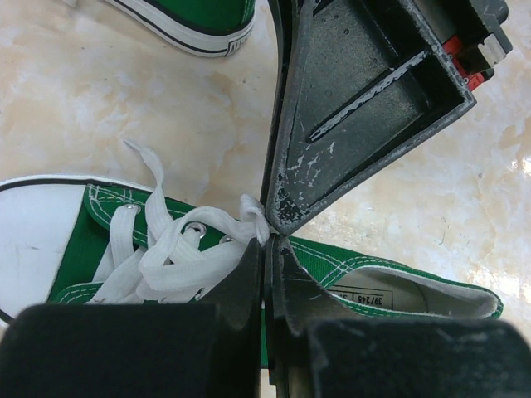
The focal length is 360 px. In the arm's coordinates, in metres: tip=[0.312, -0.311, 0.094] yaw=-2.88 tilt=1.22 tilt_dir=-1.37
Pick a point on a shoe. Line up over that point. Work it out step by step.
Shoe: pixel (204, 26)
Going straight down, the gripper lands at: (270, 245)
Error right in the picture ≈ -0.038 m
Error up in the picture ≈ 0.151 m
Picture right, in the arm's axes = (cos(yaw), sin(yaw)) = (cos(-2.88), sin(-2.88)) = (-0.966, -0.259)
Picture up, in the arm's axes = (-sin(yaw), cos(yaw)) = (0.259, -0.966)
Move = error right * picture right + error up * picture up = -0.038 * (-0.966, -0.259) + 0.151 * (0.259, -0.966) = (0.076, -0.136) m
New position = tip + move = (0.312, -0.311) + (0.076, -0.136) = (0.388, -0.447) m
Distance to move = sqrt(0.076^2 + (-0.136)^2) = 0.156 m
Lined up before moving (within 0.02 m)? 0.156 >= 0.02, so no
